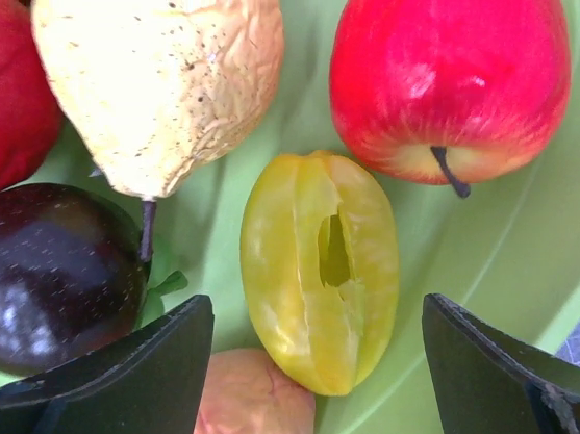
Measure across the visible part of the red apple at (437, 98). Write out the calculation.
Physical size ≈ 7.2 cm
Opposite edges: (330, 98), (569, 98)
Size in pixels = 569 - 330 = 239 px
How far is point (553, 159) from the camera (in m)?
0.170
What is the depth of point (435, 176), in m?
0.157
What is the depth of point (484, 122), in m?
0.129
